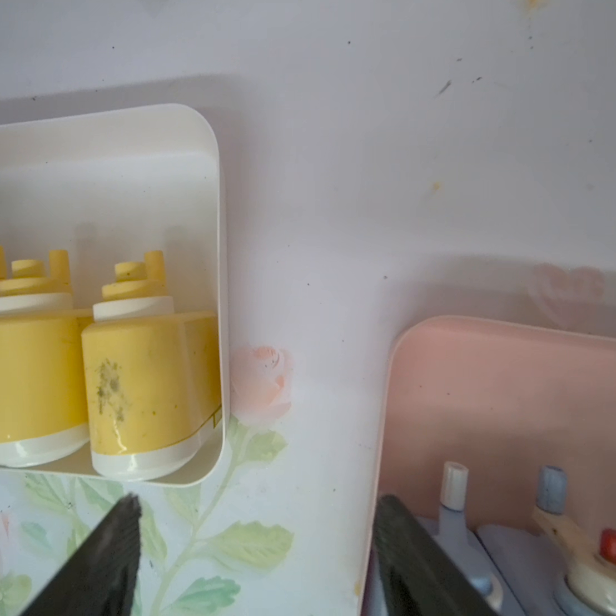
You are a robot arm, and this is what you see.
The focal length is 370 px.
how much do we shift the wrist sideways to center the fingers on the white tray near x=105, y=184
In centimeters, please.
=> Left by 10.1 centimeters
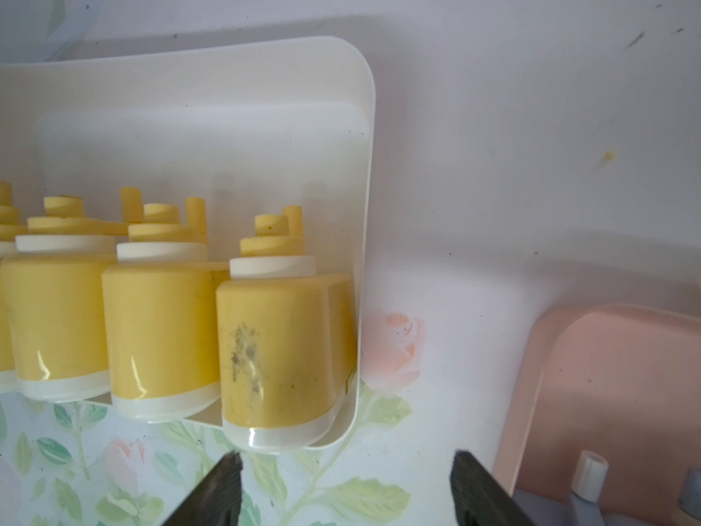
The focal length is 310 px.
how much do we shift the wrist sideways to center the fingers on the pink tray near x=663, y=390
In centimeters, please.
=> Right by 16.2 centimeters
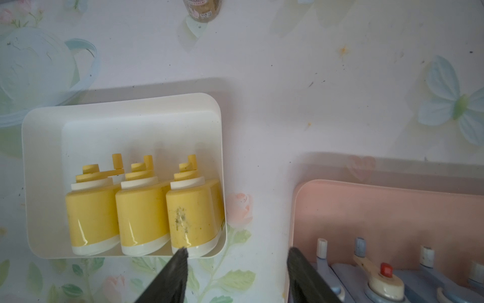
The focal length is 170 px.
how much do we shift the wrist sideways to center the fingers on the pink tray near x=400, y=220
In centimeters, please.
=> Right by 21.3 centimeters
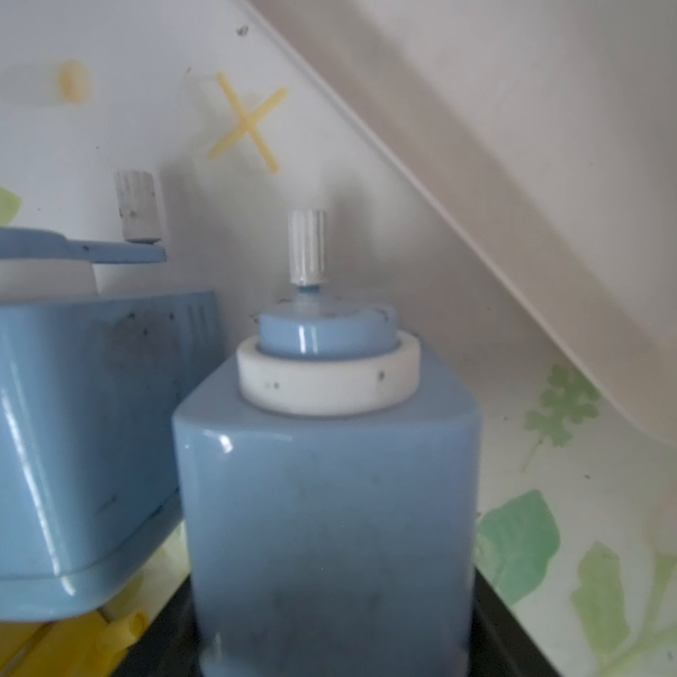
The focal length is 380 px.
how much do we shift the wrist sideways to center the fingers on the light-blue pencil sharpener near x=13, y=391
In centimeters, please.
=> Left by 5.8 centimeters
